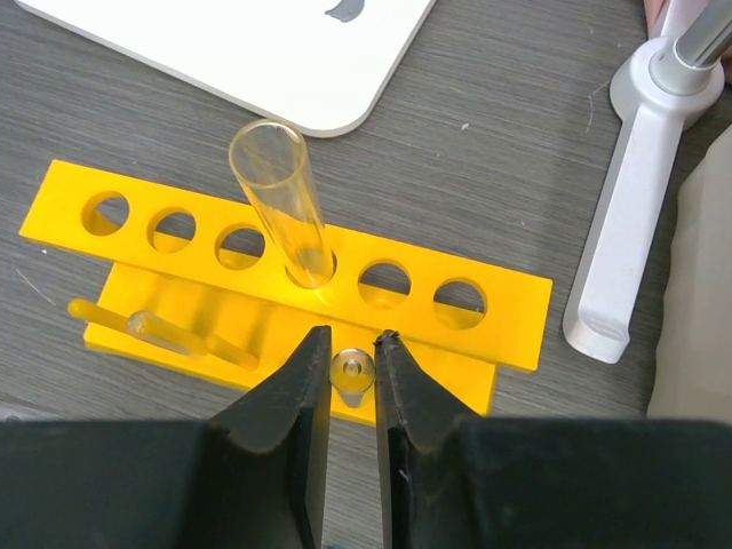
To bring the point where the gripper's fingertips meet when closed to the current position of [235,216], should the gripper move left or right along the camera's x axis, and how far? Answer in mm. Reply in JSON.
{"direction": "left", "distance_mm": 52}

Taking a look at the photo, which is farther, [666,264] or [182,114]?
[182,114]

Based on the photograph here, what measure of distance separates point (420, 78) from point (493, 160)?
0.256 feet

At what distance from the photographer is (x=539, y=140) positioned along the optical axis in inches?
12.76

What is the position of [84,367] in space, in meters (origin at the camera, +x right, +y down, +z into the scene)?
(-0.166, 0.055, 0.286)

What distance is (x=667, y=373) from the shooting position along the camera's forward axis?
25.5 centimetres

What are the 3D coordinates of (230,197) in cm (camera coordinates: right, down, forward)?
(-8.7, -4.9, 31.7)

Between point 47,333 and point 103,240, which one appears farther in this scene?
point 47,333

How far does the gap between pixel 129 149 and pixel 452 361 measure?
0.820 ft

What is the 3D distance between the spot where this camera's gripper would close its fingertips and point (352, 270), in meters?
0.061

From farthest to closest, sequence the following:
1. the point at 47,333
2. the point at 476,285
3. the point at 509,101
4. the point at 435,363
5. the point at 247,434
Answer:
the point at 509,101 → the point at 47,333 → the point at 435,363 → the point at 476,285 → the point at 247,434

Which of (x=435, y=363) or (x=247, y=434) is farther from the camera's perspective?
(x=435, y=363)

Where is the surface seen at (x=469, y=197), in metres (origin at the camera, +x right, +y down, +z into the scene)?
(0.065, -0.049, 0.314)

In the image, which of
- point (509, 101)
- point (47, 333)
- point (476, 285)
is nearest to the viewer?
point (476, 285)

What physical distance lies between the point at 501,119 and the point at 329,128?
4.50 inches

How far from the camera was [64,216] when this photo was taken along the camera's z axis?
21.6 cm

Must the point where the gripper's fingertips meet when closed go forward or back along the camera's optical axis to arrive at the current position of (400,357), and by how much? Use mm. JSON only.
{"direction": "back", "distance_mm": 32}

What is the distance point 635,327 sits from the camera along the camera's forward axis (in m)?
0.288

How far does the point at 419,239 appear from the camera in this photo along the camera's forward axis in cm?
30.6

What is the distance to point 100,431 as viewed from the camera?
3.4cm

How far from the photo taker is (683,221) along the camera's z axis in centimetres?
28.6

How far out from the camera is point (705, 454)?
33mm

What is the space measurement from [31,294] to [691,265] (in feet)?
1.246

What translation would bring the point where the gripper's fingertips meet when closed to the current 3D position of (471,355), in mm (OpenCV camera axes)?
(47, 13, 51)

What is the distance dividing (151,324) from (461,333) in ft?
0.420

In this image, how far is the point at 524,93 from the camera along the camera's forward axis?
335 millimetres

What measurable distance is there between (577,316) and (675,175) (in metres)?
0.126
